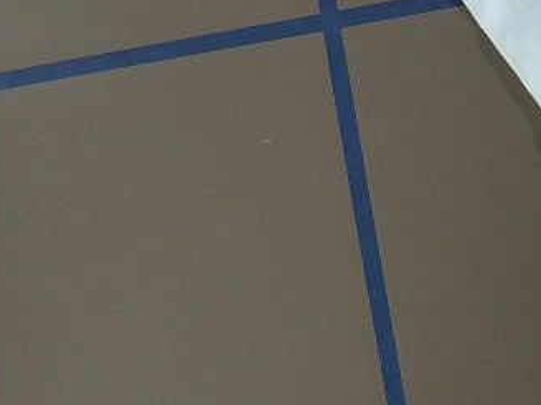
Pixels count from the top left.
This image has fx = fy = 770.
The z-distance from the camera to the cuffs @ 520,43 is 40.4 cm.
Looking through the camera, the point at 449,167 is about 41.2 cm away.
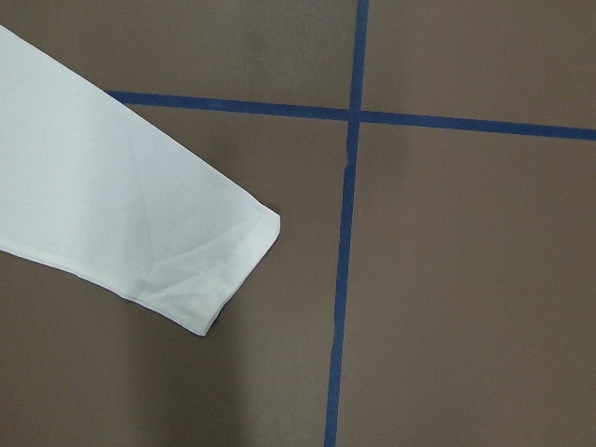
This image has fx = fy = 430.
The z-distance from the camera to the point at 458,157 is 37.7 cm.
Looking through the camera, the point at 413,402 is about 37.6 cm away.
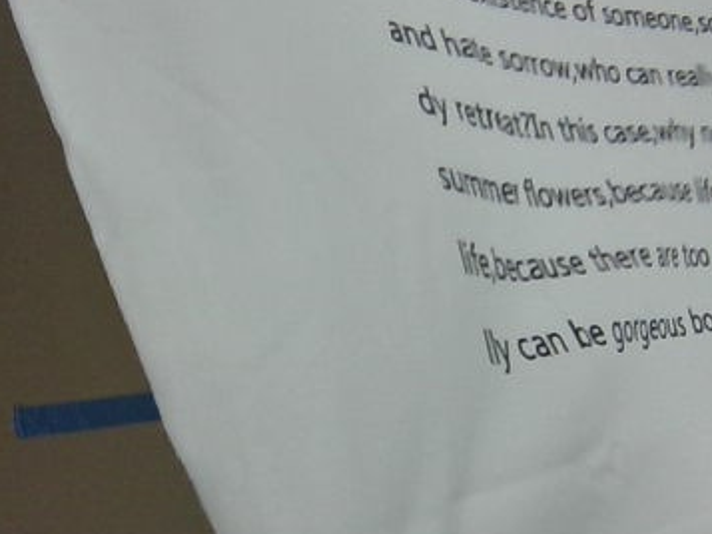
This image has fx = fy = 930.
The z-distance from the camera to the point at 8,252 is 27.8 cm.
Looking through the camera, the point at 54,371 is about 28.6 cm away.
